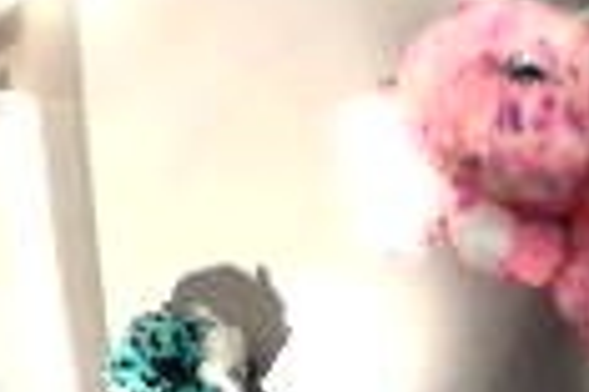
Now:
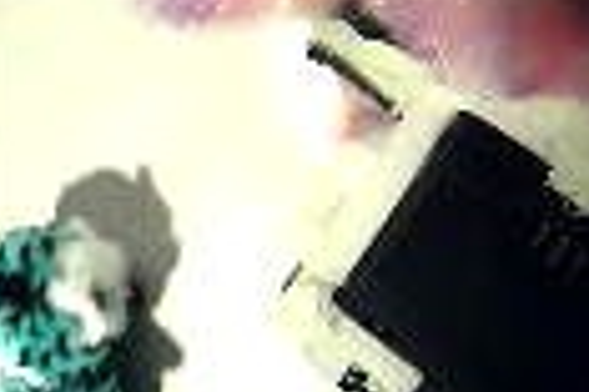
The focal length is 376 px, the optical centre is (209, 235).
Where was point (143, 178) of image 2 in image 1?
[261, 275]
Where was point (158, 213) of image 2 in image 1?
[273, 304]
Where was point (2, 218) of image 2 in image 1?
[113, 296]
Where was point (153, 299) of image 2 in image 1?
[262, 372]
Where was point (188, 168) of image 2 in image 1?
[306, 270]
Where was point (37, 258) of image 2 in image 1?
[187, 343]
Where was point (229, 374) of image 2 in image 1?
out of view
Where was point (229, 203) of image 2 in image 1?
[335, 300]
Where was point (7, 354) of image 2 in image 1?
out of view
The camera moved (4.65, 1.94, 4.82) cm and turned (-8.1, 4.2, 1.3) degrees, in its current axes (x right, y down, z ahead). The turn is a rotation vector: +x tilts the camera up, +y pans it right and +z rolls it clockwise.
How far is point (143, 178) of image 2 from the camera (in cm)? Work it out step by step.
In image 1: (261, 275)
Lens distortion: small
Corrected for the turn = (261, 275) rotated by (8.1, -4.2, -1.3) degrees = (233, 221)
Shift in x = 233 - 143 = 90 px
Pixels from centre = 233 - 209 = 24 px
Depth = (focal length * move right - pixels from centre * move ahead) / shift = (376 * 4.65 - 24 * 4.82) / 90 = (1748.4 - 115.68) / 90 = 1632.72 / 90 = 18.1 cm
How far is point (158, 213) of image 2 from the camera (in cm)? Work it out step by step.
In image 1: (273, 304)
Lens distortion: small
Corrected for the turn = (273, 304) rotated by (8.1, -4.2, -1.3) degrees = (245, 249)
Shift in x = 245 - 158 = 87 px
Pixels from centre = 245 - 209 = 36 px
Depth = (focal length * move right - pixels from centre * move ahead) / shift = (376 * 4.65 - 36 * 4.82) / 87 = (1748.4 - 173.52) / 87 = 1574.88 / 87 = 18.1 cm
